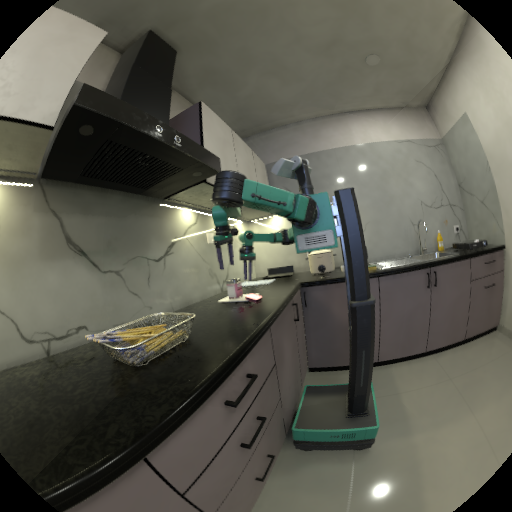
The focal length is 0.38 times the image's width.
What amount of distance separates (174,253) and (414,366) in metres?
2.060

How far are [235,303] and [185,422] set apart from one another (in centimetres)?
83.2

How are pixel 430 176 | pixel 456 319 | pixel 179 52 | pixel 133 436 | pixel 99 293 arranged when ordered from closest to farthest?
1. pixel 133 436
2. pixel 99 293
3. pixel 179 52
4. pixel 456 319
5. pixel 430 176

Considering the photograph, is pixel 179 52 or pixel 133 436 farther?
pixel 179 52

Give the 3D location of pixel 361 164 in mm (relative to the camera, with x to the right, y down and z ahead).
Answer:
(1173, -1017, 1780)

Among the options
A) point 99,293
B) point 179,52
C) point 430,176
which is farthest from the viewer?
point 430,176

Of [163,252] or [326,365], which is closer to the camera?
[163,252]

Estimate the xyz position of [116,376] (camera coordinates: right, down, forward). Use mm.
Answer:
(-359, 310, 341)

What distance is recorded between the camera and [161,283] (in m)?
1.019

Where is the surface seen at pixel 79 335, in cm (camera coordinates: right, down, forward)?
(-72.0, 32.4, 51.4)

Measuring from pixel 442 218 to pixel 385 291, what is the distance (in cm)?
133.4

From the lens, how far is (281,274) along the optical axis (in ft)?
6.984

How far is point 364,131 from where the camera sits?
1.713 meters

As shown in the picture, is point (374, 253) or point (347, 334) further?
point (374, 253)

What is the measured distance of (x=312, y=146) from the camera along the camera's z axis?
1.968 m

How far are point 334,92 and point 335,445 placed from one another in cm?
285.5

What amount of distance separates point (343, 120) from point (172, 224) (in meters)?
2.235

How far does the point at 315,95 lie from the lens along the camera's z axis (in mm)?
1505

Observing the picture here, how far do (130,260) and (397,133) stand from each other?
9.309 ft

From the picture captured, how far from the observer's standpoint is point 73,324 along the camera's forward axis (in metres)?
0.501

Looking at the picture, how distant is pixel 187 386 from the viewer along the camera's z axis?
0.330 meters

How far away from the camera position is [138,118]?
0.430 metres

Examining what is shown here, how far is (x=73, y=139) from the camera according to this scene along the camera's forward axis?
33.2 cm
